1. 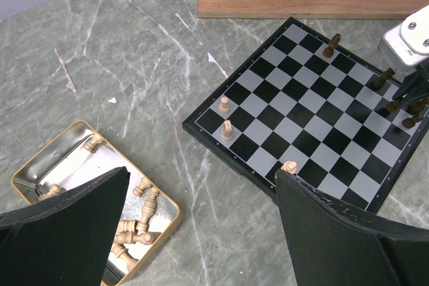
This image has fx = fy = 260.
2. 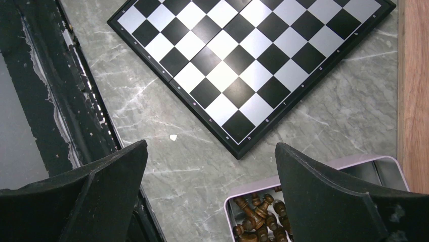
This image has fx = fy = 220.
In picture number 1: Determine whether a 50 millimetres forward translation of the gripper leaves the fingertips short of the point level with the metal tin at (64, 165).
Yes.
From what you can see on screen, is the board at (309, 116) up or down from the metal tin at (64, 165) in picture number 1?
up
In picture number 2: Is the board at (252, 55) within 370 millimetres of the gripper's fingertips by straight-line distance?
Yes.
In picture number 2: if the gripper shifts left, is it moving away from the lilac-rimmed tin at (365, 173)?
Yes.
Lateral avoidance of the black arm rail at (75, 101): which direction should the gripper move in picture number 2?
right
